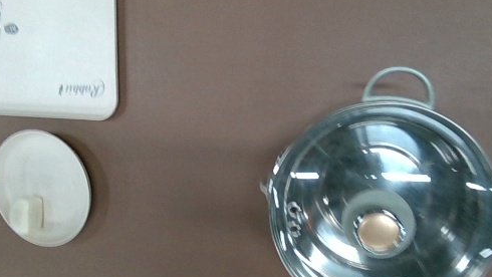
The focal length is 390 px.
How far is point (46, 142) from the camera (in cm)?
65.0
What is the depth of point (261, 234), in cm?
59.2
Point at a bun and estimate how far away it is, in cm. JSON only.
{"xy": [28, 216], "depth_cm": 67.2}
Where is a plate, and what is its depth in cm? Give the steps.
Position in the image: (51, 174)
Edge pixels: (14, 134), (68, 241)
Span in pixels = √((68 − 14)² + (241 − 134)²) = 120 px
Real span ≈ 20.6 cm
Distance = focal length × real span ÷ span in pixels = 390 × 20.6 ÷ 120 = 67.0 cm
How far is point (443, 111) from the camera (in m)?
0.501
